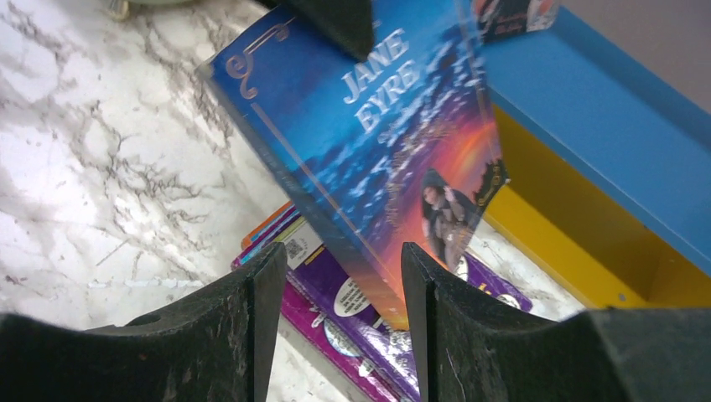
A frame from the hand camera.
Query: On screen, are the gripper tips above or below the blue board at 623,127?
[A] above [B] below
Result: [B] below
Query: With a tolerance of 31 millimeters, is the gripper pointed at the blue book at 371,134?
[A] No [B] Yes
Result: [B] Yes
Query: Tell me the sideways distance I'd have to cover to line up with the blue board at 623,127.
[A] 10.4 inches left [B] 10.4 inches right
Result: [B] 10.4 inches right
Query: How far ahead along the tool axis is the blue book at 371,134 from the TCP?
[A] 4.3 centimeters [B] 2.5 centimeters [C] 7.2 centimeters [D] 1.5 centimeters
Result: [C] 7.2 centimeters
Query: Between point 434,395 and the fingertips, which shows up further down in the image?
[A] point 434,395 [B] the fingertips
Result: [A] point 434,395
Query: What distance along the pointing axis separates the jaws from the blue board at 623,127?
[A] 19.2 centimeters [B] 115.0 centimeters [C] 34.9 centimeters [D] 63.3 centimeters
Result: [A] 19.2 centimeters
